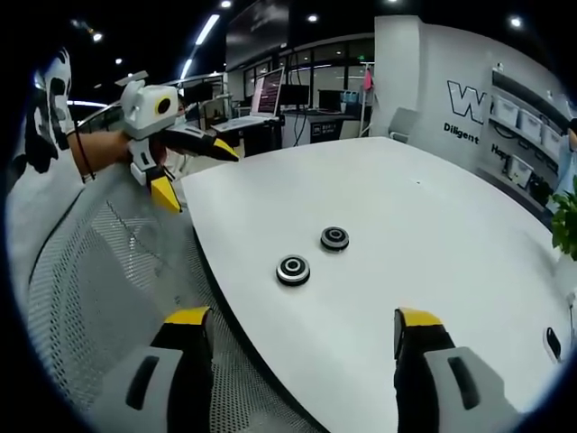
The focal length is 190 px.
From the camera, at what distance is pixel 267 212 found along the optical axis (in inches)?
14.34

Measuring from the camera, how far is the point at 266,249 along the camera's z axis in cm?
28.5

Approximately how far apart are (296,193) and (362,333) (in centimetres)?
31.8

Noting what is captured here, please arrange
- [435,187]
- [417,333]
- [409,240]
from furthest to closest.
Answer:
[435,187], [409,240], [417,333]

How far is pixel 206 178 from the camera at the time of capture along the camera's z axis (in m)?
0.507

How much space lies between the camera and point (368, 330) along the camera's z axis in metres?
0.178

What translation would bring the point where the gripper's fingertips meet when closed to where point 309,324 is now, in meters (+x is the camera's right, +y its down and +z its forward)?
(0.009, 0.052, 0.064)

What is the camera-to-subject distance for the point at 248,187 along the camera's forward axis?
45.1 cm

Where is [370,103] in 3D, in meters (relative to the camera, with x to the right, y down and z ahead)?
(1.007, -1.641, 2.149)

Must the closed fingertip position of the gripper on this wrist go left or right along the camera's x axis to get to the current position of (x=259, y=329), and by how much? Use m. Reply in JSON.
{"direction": "left", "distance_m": 0.046}

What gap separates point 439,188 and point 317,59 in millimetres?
4287

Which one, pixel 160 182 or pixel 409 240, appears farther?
pixel 409 240

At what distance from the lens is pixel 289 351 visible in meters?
0.164

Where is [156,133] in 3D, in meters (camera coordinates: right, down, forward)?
(-0.199, -0.124, 0.194)

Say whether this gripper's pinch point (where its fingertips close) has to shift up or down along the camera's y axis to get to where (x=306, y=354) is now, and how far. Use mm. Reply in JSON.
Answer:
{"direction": "down", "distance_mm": 73}

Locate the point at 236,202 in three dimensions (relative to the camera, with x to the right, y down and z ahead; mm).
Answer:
(-131, -41, 396)

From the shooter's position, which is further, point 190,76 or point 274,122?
point 190,76

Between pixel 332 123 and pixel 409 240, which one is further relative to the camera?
pixel 332 123

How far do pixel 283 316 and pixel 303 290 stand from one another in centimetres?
4.2

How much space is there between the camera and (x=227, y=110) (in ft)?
12.178

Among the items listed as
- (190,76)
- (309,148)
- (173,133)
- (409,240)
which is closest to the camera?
(173,133)

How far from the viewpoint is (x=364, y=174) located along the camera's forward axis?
0.522 m

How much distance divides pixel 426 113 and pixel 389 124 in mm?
573

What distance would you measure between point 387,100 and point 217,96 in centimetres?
329.3

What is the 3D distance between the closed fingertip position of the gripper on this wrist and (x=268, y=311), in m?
0.095

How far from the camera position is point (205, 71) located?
3.522m

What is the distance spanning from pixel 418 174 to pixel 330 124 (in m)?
1.883
